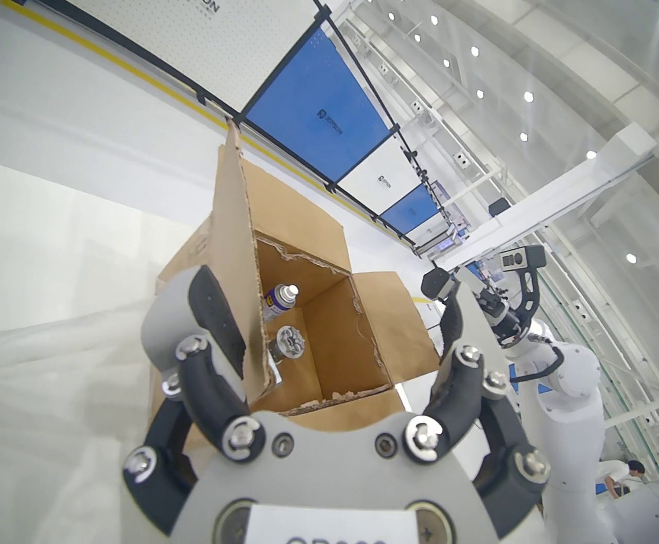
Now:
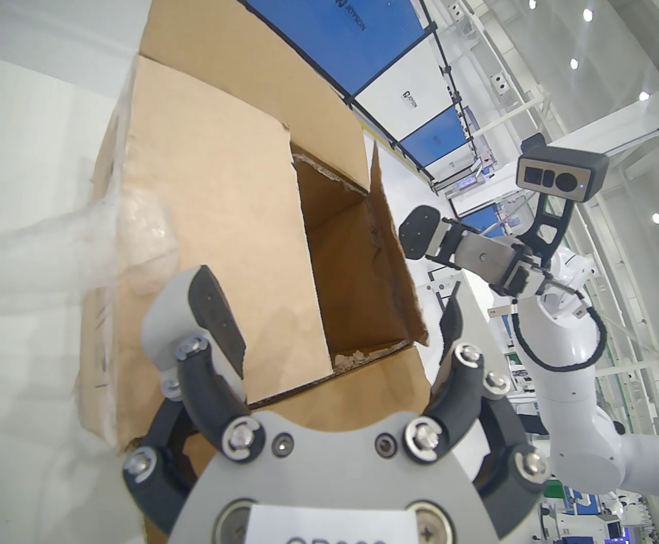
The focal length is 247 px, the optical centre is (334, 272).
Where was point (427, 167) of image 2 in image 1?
[407, 234]
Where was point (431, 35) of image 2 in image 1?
[396, 133]
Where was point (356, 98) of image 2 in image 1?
[338, 183]
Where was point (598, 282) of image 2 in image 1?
[592, 326]
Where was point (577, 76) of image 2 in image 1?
[528, 146]
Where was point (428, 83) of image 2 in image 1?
[398, 167]
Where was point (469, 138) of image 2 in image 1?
[440, 208]
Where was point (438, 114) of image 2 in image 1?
[410, 191]
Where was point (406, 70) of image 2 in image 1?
[378, 160]
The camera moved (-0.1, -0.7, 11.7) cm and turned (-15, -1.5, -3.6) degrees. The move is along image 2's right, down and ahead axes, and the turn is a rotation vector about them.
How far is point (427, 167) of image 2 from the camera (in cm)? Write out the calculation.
In image 1: (407, 234)
Lens distortion: small
Without the rotation = (407, 234) rotated by (15, 1.5, 3.6) degrees = (425, 168)
Shift in x = 425 - 427 = -2 px, too small to triangulate
Estimated depth ~ 449.5 cm
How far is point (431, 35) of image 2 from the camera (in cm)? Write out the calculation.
In image 1: (396, 133)
Lens distortion: too large to triangulate
Estimated depth ~ 221.8 cm
